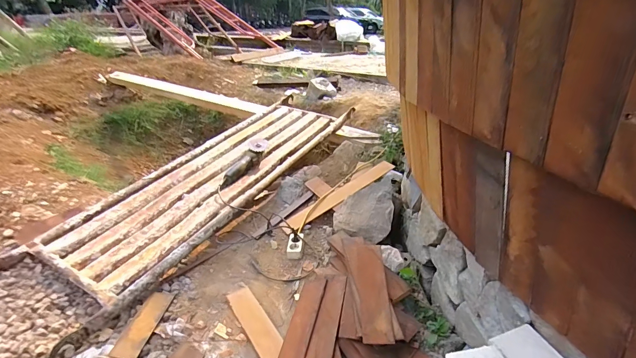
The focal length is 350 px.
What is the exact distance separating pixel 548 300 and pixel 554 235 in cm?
14.6

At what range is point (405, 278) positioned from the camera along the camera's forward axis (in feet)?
3.616

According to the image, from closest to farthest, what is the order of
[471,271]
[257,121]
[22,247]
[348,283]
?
[471,271], [348,283], [22,247], [257,121]

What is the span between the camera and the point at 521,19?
0.486 m

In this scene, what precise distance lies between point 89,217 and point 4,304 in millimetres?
393

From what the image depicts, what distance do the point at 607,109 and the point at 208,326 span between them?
42.00 inches

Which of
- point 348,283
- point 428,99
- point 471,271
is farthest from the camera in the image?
point 348,283

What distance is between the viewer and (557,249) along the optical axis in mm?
584

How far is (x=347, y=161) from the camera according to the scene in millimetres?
1871

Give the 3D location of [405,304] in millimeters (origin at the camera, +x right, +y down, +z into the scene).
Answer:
(268, 382, 1065)

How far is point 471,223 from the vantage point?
80.2cm

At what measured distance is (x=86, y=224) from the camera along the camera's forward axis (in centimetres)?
135.2

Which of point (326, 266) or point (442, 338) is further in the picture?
point (326, 266)

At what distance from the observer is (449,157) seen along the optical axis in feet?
2.742

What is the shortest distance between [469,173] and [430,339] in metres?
0.492

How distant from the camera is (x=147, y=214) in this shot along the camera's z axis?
4.607 feet

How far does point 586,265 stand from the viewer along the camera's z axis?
540 millimetres

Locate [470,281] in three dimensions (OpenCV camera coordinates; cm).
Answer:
(39.1, 26.1, 89.1)

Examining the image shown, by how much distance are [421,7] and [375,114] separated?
1.705 metres

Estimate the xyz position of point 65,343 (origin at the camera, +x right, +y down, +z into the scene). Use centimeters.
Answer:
(-69.5, 45.4, 96.0)

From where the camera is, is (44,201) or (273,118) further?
(273,118)

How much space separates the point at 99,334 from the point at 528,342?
1105 mm

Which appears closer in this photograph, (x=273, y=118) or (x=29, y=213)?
(x=29, y=213)
